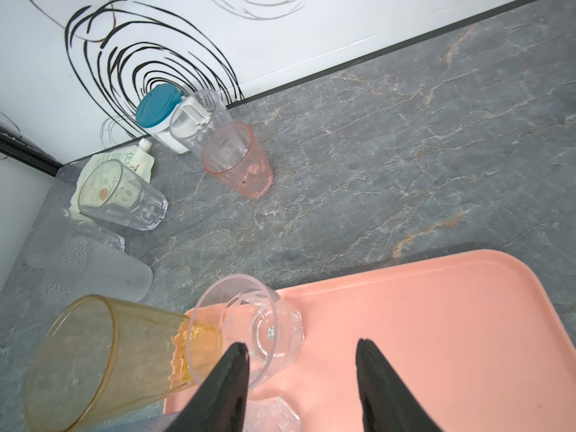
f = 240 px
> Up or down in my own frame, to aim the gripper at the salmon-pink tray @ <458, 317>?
Down.
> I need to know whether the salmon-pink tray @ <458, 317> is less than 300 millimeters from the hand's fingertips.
Yes.
